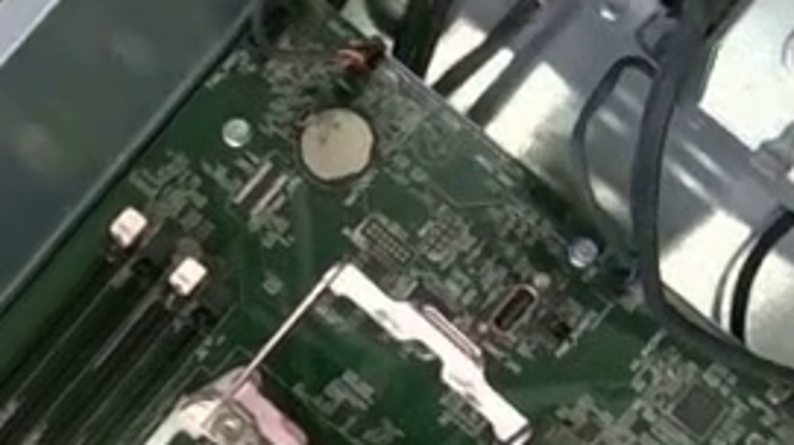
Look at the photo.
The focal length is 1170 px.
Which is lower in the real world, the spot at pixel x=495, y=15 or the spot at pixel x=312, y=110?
The spot at pixel x=495, y=15.
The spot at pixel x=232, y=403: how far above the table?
2.3 cm.
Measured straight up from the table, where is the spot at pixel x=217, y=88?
1.8 cm.
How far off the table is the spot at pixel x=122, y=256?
2.6 cm.
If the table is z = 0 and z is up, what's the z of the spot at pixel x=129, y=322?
2.2 cm.
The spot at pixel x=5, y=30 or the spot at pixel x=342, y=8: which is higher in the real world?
The spot at pixel x=5, y=30.
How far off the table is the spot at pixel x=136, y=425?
2.1 cm.
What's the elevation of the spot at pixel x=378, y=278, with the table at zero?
1.7 cm.
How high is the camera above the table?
33.8 cm.
